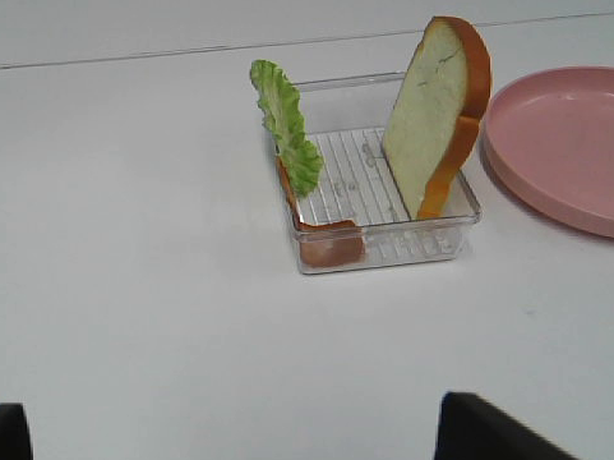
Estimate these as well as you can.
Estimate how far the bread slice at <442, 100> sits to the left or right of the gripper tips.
right: 15.7 centimetres
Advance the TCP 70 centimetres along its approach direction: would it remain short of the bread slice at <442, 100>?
no
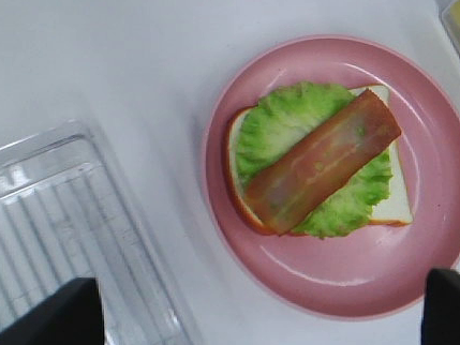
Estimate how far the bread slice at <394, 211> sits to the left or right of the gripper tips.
right: 10.3 centimetres
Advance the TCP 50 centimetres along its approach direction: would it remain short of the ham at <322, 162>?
no
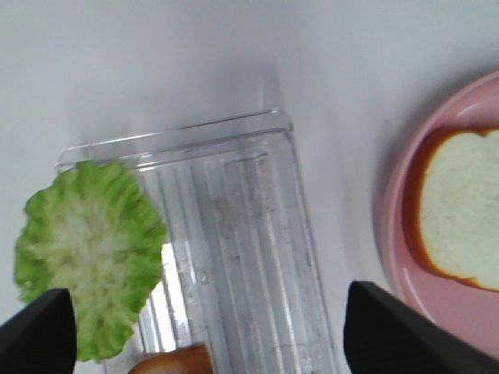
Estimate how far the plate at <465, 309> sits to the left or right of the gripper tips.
right: 17.3 centimetres
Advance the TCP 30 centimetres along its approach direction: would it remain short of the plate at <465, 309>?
no
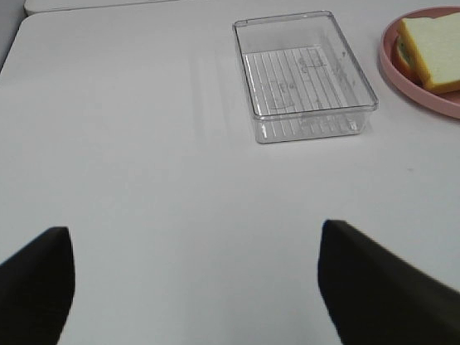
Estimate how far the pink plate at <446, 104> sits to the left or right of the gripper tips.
right: 28.7 centimetres
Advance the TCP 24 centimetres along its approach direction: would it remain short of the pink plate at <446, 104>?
yes
